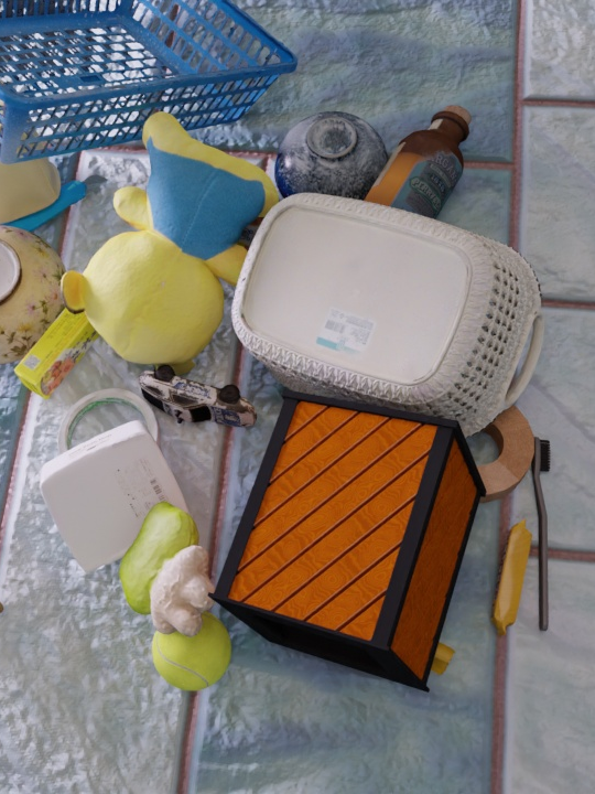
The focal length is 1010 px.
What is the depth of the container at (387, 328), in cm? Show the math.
Edge pixels: (240, 272), (540, 350)
Actual span ≈ 26.1 cm
Apparent span = √((540 − 240)² + (350 − 272)²) = 310 px
Depth = focal length × actual span ÷ apparent span = 1010 × 26.1 ÷ 310 = 85.0 cm
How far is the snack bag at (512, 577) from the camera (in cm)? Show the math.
Edge pixels: (523, 520), (500, 634)
Actual span ≈ 9.6 cm
Apparent span = √((523 − 500)² + (634 − 520)²) = 116 px
Depth = focal length × actual span ÷ apparent span = 1010 × 9.6 ÷ 116 = 83.6 cm
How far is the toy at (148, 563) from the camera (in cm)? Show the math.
Edge pixels: (188, 512), (126, 602)
Actual span ≈ 8.7 cm
Apparent span = √((188 − 126)² + (602 − 512)²) = 109 px
Depth = focal length × actual span ÷ apparent span = 1010 × 8.7 ÷ 109 = 80.6 cm
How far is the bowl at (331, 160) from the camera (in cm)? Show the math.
Edge pixels: (276, 155), (388, 155)
Actual span ≈ 10.9 cm
Apparent span = 388 − 276 = 112 px
Depth = focal length × actual span ÷ apparent span = 1010 × 10.9 ÷ 112 = 98.3 cm
